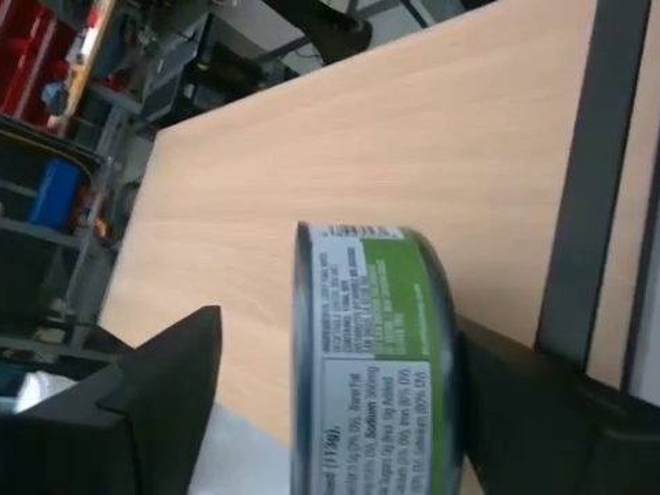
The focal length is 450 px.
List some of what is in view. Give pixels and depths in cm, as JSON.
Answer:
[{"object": "dark upright post", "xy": [598, 164], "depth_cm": 12.0}, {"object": "green side label", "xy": [378, 359], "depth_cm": 8.5}]

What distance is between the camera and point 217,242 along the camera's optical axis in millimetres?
282

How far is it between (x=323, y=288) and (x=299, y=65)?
2.445 m

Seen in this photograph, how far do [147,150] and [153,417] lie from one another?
12.370 feet

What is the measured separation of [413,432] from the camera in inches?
3.29

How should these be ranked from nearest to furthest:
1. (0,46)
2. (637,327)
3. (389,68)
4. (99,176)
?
(637,327) < (389,68) < (0,46) < (99,176)

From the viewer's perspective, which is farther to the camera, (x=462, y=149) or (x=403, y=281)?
(x=462, y=149)

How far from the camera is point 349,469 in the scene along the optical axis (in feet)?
0.272

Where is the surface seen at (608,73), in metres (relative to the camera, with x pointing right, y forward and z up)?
(0.075, 0.126, 0.047)

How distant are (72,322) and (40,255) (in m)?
0.898

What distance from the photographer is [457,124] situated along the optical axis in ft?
0.580

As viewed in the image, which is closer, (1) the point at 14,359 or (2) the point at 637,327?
(2) the point at 637,327

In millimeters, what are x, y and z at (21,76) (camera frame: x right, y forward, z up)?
(-2496, 3359, 1388)

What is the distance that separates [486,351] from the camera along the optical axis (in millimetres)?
85

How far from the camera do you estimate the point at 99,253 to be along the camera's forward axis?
2437 mm

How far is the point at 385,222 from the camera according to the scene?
18.8 centimetres

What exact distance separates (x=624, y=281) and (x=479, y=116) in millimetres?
78

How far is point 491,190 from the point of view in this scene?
0.519ft
